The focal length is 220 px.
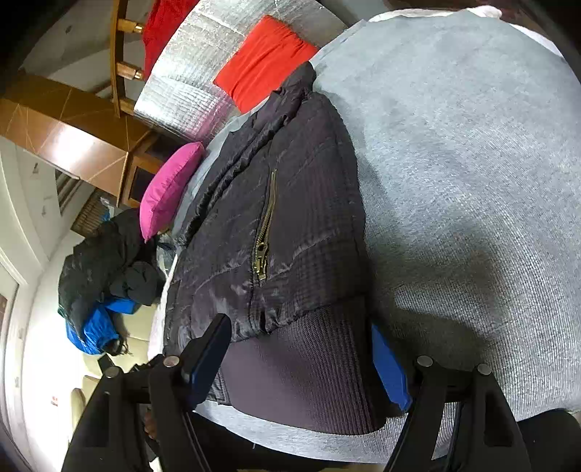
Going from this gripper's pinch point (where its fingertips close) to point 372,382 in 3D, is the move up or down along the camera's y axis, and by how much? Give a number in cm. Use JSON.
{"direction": "down", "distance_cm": 2.5}

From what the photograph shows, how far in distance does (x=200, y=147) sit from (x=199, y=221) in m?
0.365

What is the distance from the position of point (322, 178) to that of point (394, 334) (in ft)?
0.378

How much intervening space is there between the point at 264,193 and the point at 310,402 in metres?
0.201

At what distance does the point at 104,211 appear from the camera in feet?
8.986

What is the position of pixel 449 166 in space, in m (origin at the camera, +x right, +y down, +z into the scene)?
(0.090, -0.052, 0.100)

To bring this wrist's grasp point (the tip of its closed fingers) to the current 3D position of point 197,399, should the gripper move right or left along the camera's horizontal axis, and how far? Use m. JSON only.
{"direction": "left", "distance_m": 0.037}

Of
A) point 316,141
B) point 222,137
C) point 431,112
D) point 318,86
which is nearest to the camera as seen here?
point 431,112

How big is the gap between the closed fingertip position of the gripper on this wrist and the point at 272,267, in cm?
4.5

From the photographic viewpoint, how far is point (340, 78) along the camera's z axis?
0.845ft

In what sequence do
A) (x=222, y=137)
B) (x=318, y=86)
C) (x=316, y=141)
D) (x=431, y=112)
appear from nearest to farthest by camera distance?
(x=431, y=112) < (x=316, y=141) < (x=318, y=86) < (x=222, y=137)

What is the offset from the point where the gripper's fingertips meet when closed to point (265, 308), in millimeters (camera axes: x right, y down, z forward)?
(-21, 0, 19)

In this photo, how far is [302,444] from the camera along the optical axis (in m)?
0.118

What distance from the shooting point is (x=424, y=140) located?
119mm

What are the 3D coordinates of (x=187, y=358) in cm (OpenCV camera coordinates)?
(-4.3, 4.1, 7.5)

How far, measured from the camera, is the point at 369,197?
141 mm

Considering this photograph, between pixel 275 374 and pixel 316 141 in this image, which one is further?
pixel 316 141

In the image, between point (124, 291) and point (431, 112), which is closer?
point (431, 112)

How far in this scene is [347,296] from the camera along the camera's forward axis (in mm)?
111

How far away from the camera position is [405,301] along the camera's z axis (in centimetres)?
9.9

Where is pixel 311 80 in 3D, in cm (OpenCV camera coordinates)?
(3.1, -31.6, 31.6)

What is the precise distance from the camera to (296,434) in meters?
0.127

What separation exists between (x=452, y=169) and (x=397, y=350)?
0.335ft

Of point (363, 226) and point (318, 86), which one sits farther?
point (318, 86)

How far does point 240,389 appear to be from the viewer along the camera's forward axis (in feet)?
0.543

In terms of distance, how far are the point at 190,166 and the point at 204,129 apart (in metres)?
0.496

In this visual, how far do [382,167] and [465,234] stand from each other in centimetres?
7.9
